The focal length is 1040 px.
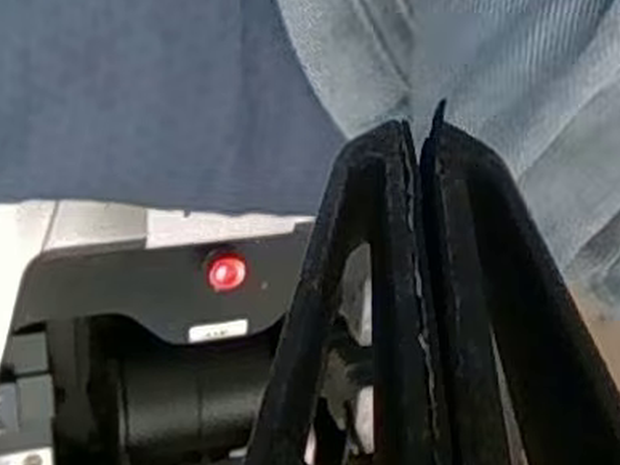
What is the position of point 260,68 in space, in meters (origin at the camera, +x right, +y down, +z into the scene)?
(-0.014, -0.048, 0.302)

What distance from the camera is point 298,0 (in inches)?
11.29

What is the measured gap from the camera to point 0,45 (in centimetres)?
27.1

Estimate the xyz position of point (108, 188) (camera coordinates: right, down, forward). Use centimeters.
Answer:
(-6.2, -1.4, 32.6)

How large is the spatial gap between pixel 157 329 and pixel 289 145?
0.41 m

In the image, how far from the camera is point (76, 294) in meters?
0.68

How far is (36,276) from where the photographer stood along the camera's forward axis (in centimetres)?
66.7

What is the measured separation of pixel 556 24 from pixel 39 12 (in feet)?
0.43

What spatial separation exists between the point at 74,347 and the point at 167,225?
164 mm

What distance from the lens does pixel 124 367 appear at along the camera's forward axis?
2.531 ft

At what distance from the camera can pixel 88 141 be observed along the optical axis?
1.000 feet

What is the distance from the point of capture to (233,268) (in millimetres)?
707

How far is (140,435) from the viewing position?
790 millimetres

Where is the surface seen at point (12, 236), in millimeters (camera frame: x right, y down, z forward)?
(-177, 2, 628)

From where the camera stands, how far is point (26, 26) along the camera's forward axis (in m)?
0.27
